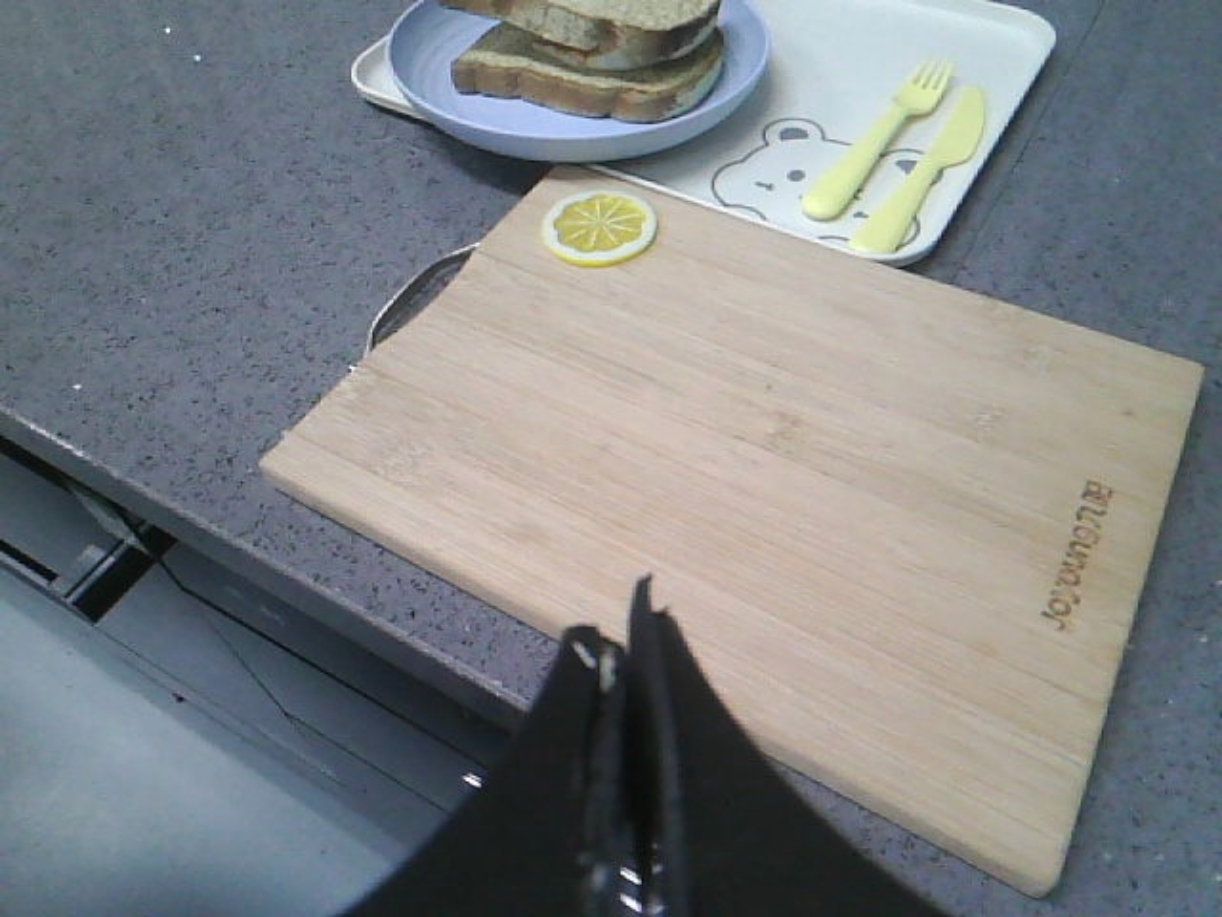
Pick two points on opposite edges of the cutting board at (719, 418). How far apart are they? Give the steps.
Real span ≈ 32.1 cm
Edges: (456, 277), (1125, 636)
Span in pixels = √((1125 − 456)² + (636 − 277)²) = 759 px
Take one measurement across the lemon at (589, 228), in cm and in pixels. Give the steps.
Real span ≈ 5.7 cm
Edges: (543, 228), (655, 228)
Span in pixels = 655 − 543 = 112 px
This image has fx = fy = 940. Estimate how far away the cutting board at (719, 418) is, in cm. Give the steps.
Distance from the camera = focal length × real span / span in pixels = 940 × 32.1 / 759 = 39.8 cm
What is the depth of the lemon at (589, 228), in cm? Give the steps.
Distance from the camera = focal length × real span / span in pixels = 940 × 5.7 / 112 = 47.8 cm
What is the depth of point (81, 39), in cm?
65.5
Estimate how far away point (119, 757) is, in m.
1.16
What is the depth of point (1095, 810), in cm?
30.9
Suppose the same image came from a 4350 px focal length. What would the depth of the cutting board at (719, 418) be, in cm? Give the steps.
Distance from the camera = focal length × real span / span in pixels = 4350 × 32.1 / 759 = 184.0 cm
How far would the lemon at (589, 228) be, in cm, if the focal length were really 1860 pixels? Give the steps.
Distance from the camera = focal length × real span / span in pixels = 1860 × 5.7 / 112 = 94.7 cm
